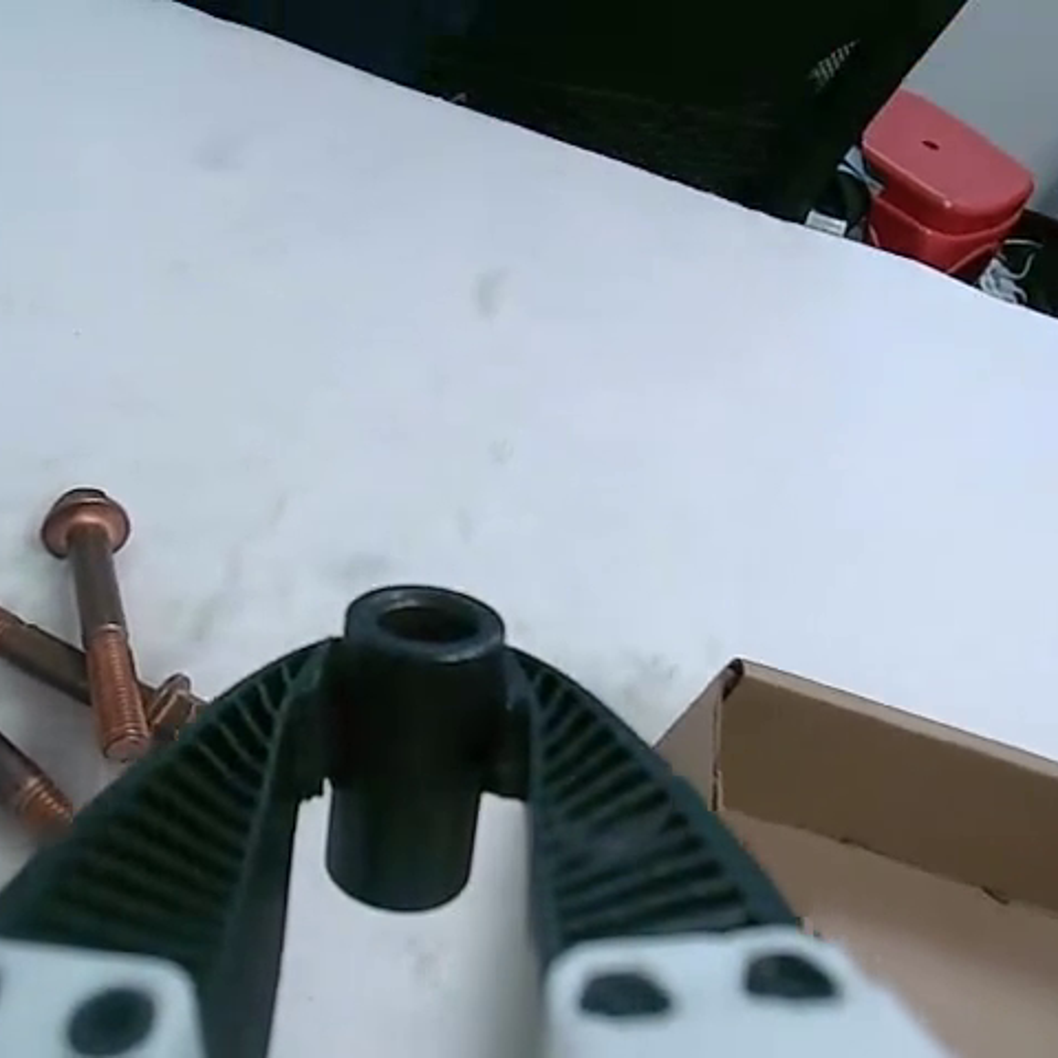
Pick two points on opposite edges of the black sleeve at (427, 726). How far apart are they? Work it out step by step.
Physical size ~ 4.2 cm
Endpoints: (427, 587), (427, 909)
Apparent size = 909 - 587 = 322 px
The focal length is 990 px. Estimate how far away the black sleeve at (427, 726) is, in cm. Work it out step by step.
Depth = focal length * physical size / apparent size = 990 * 4.2 / 322 = 12.9 cm
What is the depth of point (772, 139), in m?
0.666
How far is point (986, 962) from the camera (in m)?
0.251
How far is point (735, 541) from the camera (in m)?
0.330
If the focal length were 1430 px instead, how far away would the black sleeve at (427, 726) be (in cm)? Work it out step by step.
Depth = focal length * physical size / apparent size = 1430 * 4.2 / 322 = 18.7 cm
